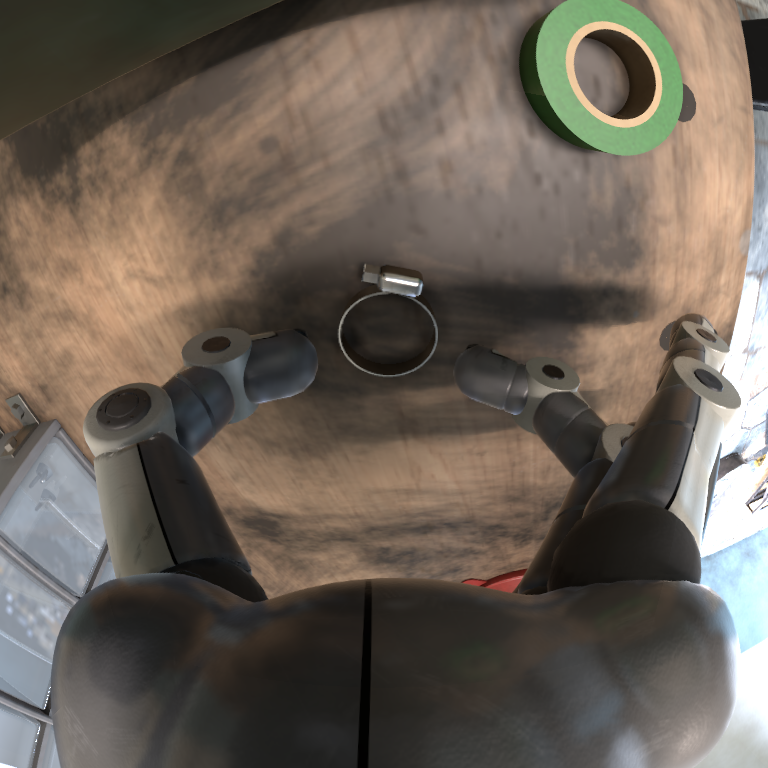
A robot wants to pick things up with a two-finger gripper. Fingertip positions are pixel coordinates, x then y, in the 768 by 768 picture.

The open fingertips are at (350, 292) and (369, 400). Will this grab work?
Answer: No

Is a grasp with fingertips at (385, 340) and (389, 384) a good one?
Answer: Yes

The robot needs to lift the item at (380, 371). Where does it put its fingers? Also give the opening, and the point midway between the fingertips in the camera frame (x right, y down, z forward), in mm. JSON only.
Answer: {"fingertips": [[318, 380], [484, 327]], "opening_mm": 82, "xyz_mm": [6, -13, 176]}

